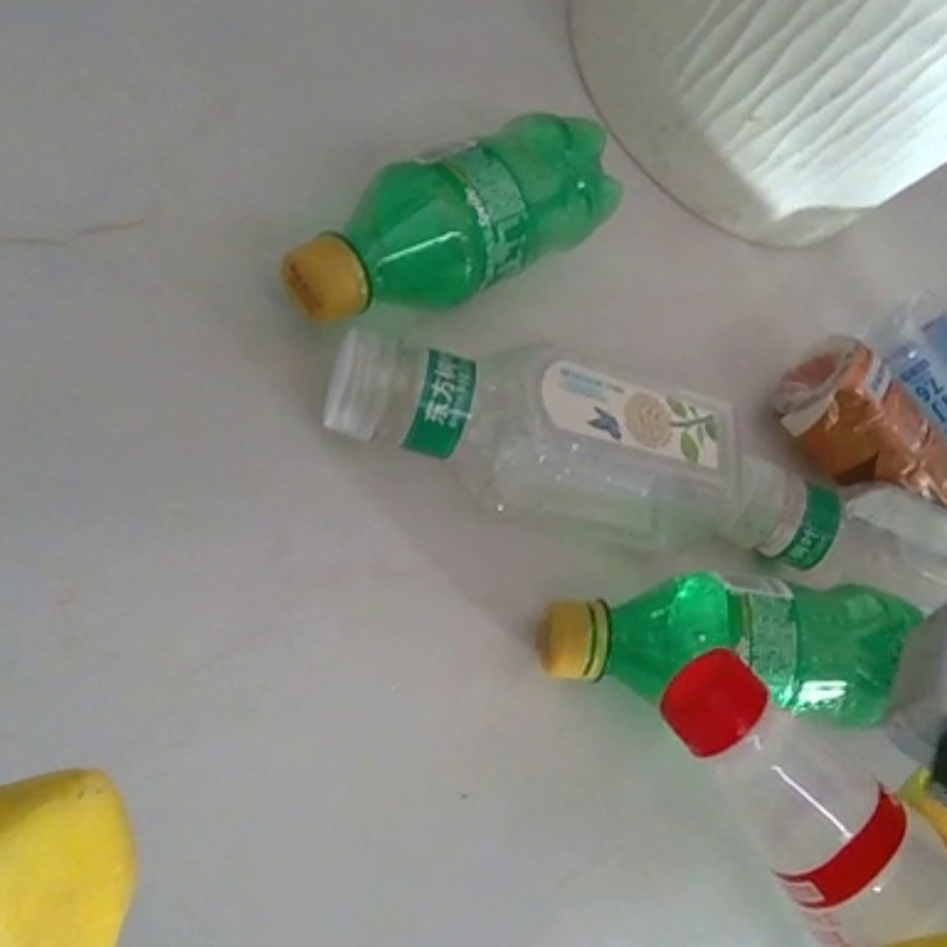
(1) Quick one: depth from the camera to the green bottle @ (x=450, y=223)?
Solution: 14.6in
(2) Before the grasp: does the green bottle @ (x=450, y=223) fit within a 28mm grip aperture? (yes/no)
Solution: no
